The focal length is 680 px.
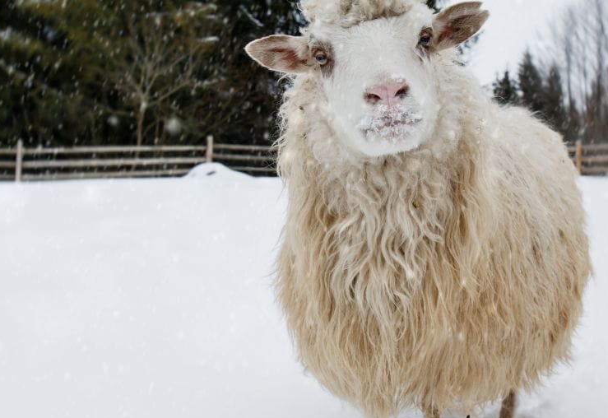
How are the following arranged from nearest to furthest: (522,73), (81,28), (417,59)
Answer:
(417,59) < (81,28) < (522,73)

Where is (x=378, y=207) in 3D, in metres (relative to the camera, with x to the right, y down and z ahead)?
(0.31, 0.00, 2.75)

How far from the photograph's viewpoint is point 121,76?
17.7m

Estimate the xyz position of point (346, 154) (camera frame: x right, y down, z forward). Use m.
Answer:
(0.17, -0.22, 2.73)

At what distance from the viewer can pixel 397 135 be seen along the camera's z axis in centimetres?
241

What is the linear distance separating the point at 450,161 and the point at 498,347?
88 cm

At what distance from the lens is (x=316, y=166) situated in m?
2.90

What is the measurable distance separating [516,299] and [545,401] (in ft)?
3.92

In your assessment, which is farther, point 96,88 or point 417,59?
point 96,88

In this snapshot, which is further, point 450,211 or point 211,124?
point 211,124

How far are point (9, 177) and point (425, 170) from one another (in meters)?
17.0

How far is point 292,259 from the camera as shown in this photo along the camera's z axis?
10.3 ft

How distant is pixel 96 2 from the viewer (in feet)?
57.6

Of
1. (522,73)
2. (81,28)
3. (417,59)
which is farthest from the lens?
(522,73)

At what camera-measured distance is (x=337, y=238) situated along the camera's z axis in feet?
9.41

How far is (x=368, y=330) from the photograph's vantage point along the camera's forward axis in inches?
114

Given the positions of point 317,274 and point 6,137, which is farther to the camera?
point 6,137

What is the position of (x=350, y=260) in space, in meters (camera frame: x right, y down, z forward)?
(0.19, 0.21, 2.82)

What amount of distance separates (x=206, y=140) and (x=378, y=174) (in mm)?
15156

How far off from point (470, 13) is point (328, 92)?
75cm

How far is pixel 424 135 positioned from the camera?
2.63 metres

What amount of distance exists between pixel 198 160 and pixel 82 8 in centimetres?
493

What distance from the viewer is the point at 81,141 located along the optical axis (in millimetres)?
19652
